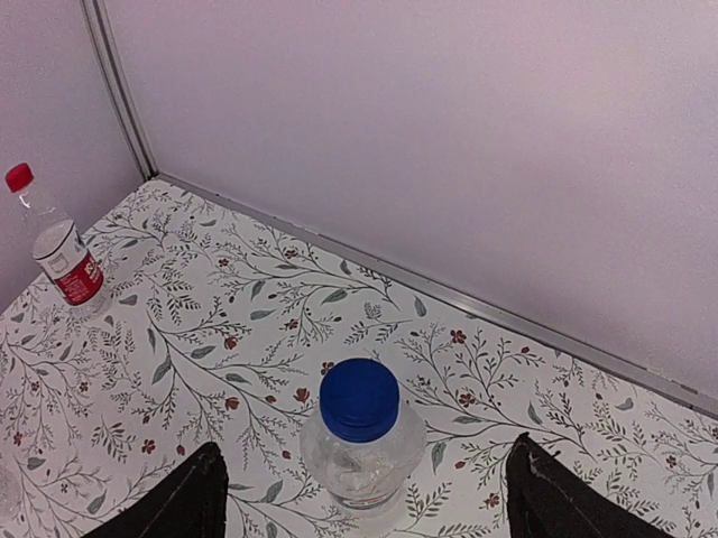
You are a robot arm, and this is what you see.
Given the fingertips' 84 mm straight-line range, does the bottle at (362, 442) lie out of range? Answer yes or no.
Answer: no
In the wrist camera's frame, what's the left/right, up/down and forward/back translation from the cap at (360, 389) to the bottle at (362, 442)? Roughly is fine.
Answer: right: 1 mm; down: 22 mm; forward: 1 mm
